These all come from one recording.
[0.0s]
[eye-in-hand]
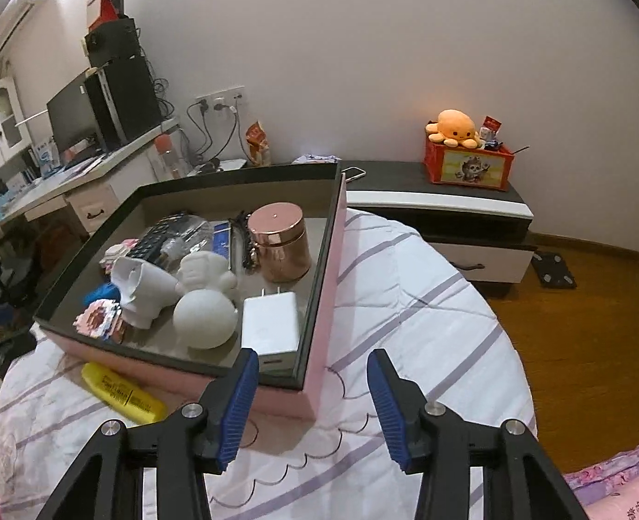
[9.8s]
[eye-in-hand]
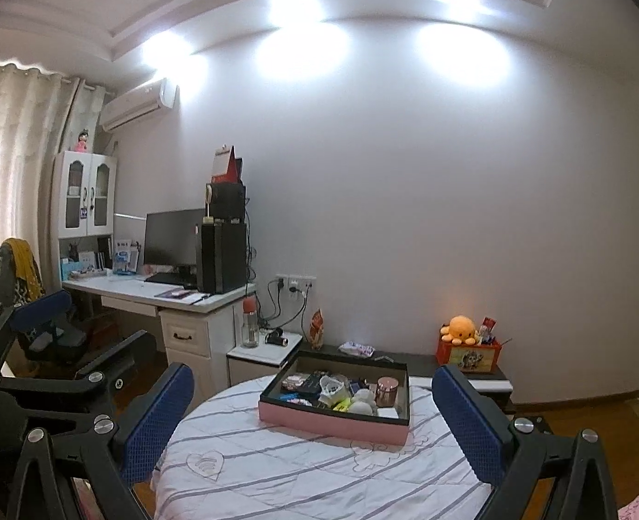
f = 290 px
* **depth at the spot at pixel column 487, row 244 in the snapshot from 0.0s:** 90 cm.
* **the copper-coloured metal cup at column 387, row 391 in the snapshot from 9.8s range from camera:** 53 cm.
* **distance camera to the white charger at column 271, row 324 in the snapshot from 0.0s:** 18 cm.
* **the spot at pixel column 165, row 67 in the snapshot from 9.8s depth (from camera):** 180 cm.
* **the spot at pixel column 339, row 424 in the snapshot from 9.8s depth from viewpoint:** 44 cm.
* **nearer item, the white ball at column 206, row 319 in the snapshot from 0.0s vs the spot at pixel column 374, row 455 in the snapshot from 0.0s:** The spot at pixel column 374, row 455 in the snapshot from 0.0s.
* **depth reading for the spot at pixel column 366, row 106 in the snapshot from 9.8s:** 147 cm.
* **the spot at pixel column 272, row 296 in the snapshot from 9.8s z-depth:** 169 cm.
